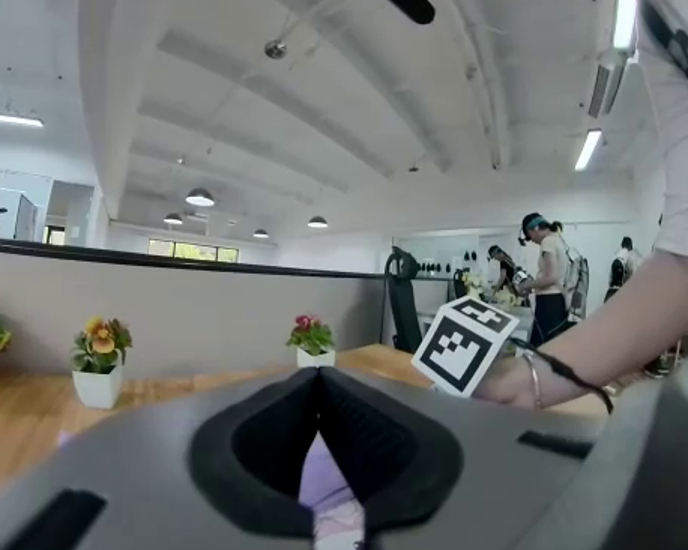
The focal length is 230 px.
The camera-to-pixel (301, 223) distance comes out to 656 centimeters.
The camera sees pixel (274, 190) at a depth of 574 centimeters.
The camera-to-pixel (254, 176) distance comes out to 514 centimeters.
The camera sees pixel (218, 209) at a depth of 551 centimeters.
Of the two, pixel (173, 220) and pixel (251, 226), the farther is pixel (251, 226).
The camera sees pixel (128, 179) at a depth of 379 centimeters.
